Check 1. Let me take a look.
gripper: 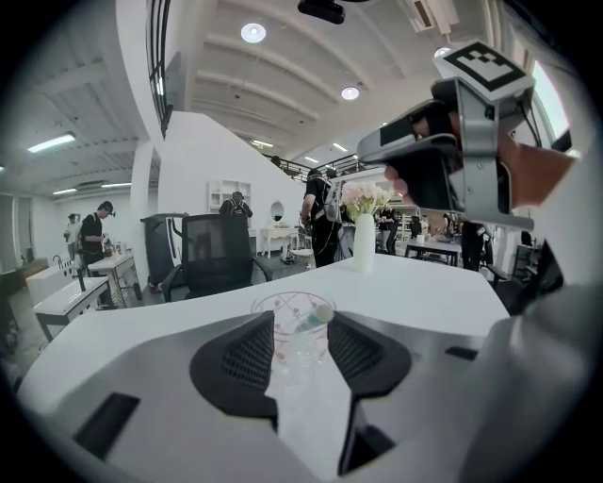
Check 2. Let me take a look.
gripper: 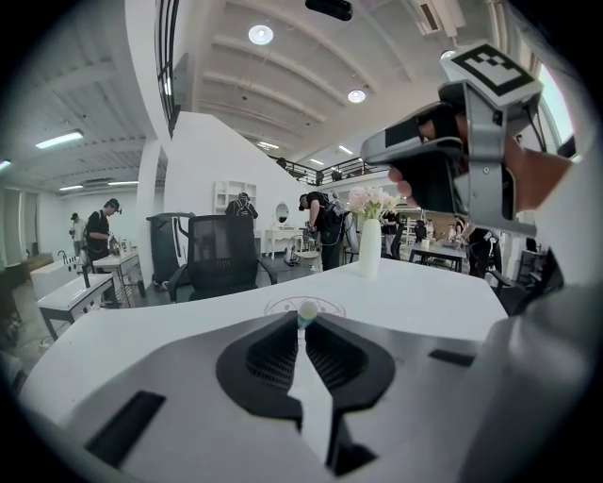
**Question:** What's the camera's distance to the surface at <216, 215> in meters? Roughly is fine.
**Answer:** About 1.0 meters

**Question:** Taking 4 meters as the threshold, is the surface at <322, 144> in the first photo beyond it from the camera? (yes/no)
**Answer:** Yes

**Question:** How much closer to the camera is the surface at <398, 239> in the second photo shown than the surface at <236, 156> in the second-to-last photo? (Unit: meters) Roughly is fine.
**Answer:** 1.1 meters

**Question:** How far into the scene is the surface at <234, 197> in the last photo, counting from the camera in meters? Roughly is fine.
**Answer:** About 3.3 meters

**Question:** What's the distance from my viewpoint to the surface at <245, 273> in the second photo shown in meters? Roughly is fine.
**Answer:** About 1.0 meters

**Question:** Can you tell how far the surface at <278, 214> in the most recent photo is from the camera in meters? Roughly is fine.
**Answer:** About 4.4 meters

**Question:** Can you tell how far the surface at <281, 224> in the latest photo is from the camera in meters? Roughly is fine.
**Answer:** About 4.4 meters

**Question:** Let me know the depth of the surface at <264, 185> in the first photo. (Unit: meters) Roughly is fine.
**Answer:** About 3.9 meters

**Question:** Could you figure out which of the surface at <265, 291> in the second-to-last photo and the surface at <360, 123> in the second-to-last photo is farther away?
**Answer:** The surface at <360, 123> in the second-to-last photo

